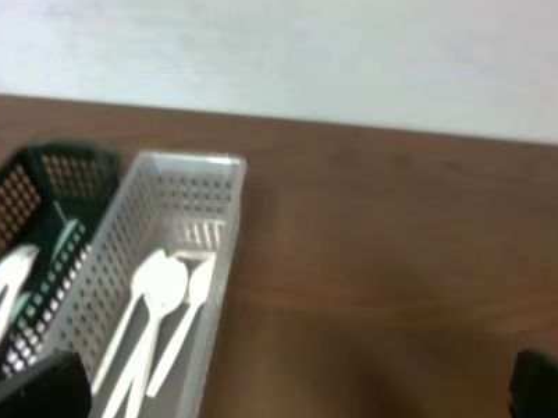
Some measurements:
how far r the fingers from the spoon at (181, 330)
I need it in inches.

14.7

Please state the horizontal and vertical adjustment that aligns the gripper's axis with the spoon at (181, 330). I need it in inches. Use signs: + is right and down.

-4.3, 8.3

